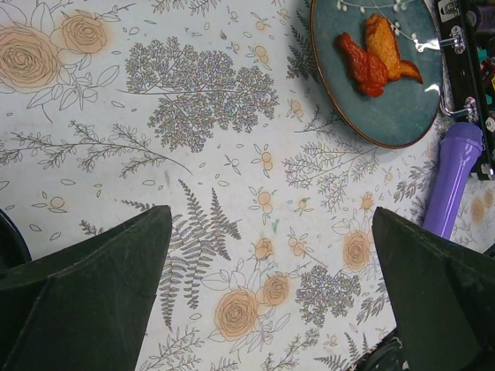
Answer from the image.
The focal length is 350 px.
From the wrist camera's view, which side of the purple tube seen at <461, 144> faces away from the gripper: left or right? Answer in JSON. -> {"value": "right"}
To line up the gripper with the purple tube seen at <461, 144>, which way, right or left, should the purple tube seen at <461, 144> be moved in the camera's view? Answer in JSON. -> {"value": "left"}
